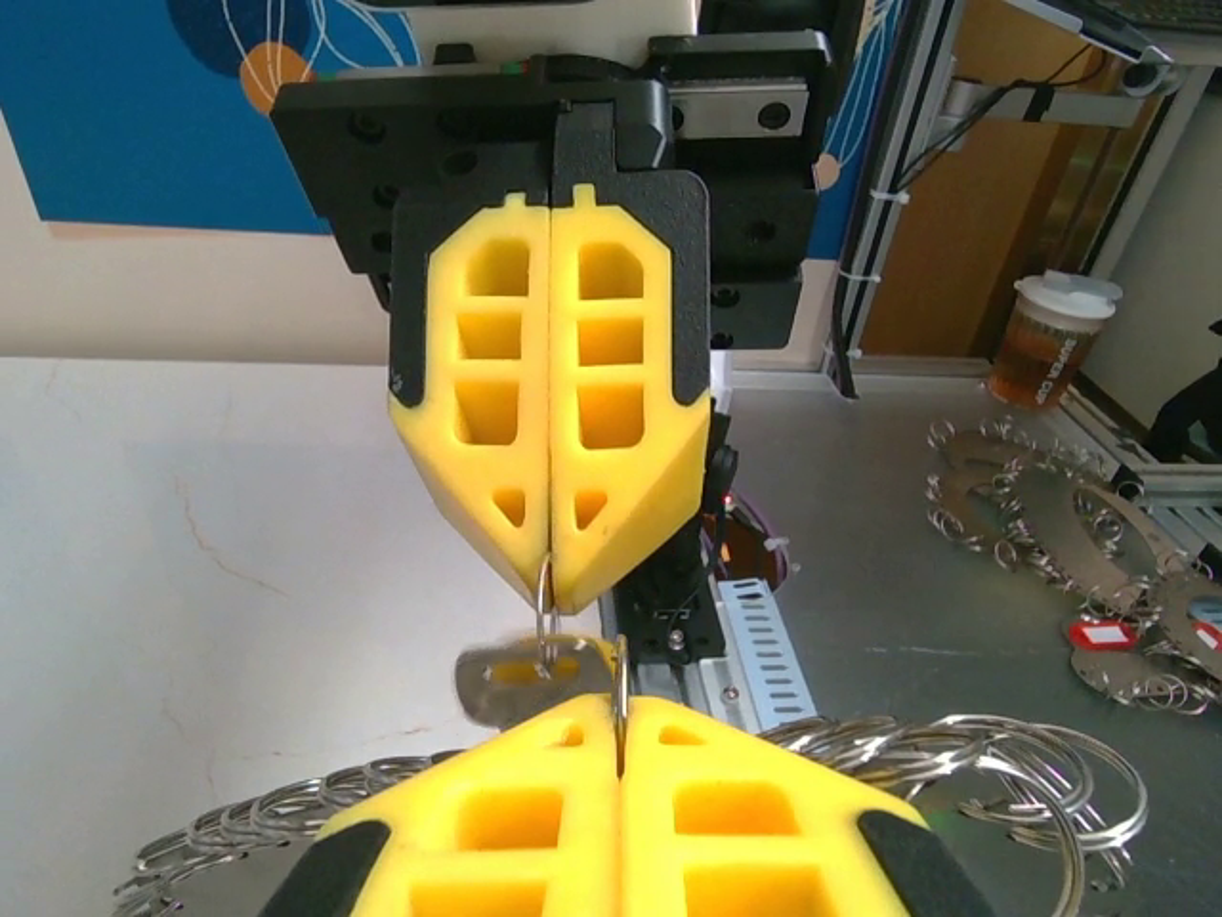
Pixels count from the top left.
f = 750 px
**Moving your eyes downward from the top of the picture, which do you hit first: the red tag @ (1110, 635) or the cup?**
the cup

**To centre the cup in the next shot, should the wrist yaw right or left?**
right

**After turning the picture upside down, would the red tag @ (1110, 635) end up nearer the top edge than the cup?**
yes

